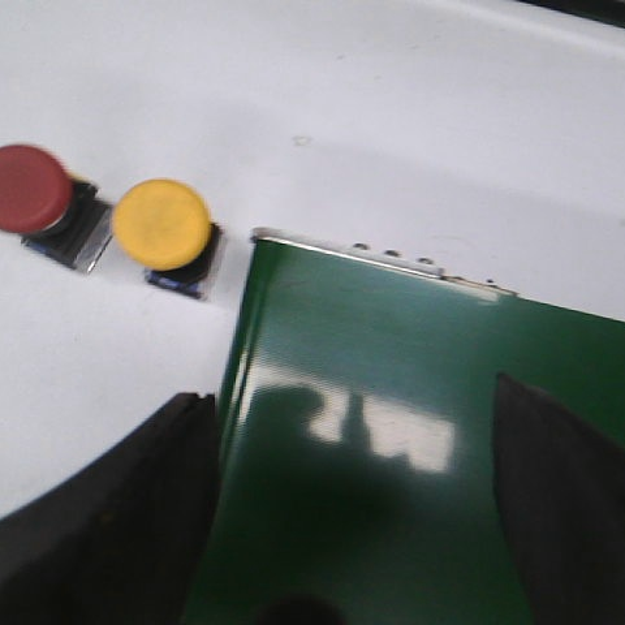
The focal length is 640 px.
<question>Width across the yellow button near (160, 220), please. In inches, please. Number only.</question>
<answer>1.5</answer>
